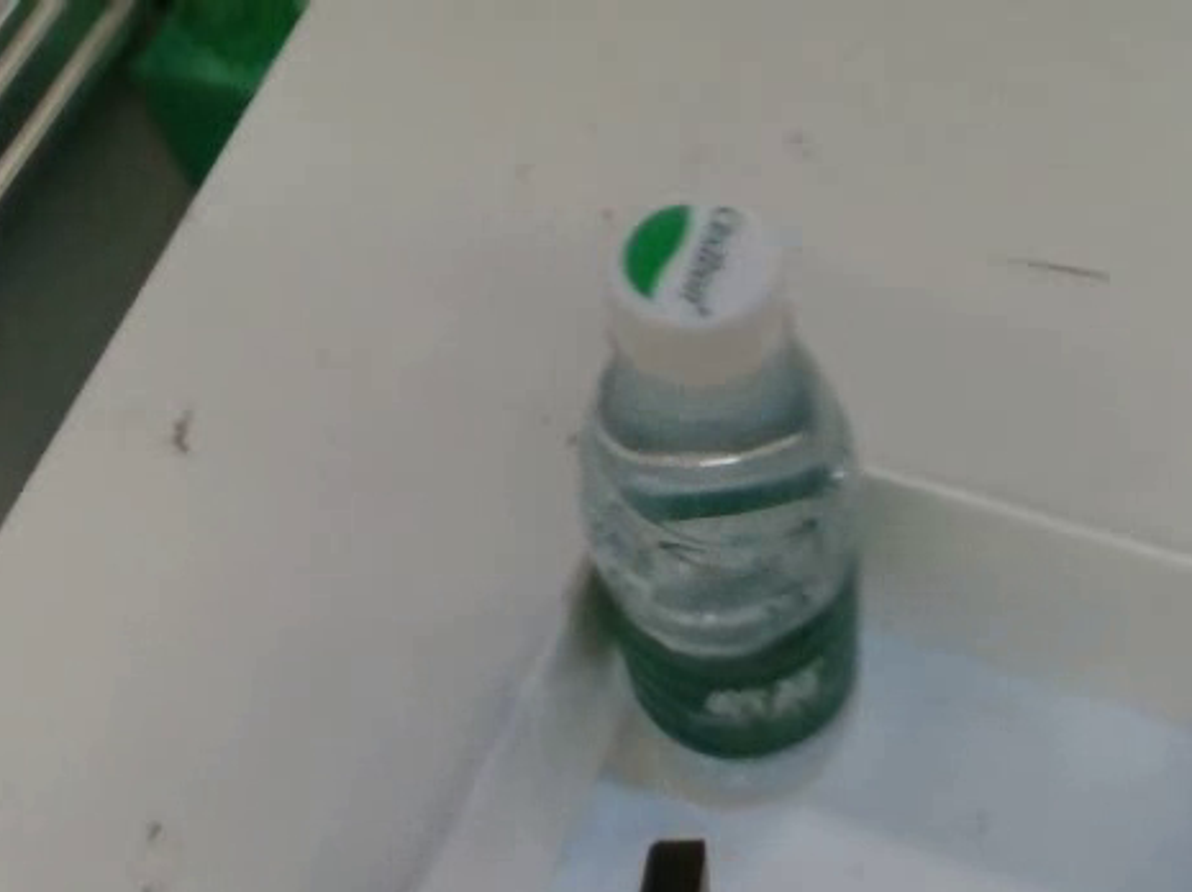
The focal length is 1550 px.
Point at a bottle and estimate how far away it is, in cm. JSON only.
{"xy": [711, 513], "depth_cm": 30.3}
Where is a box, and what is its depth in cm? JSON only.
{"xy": [1147, 642], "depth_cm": 39.1}
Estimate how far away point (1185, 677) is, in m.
0.399
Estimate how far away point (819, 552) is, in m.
0.323
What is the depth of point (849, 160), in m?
0.546
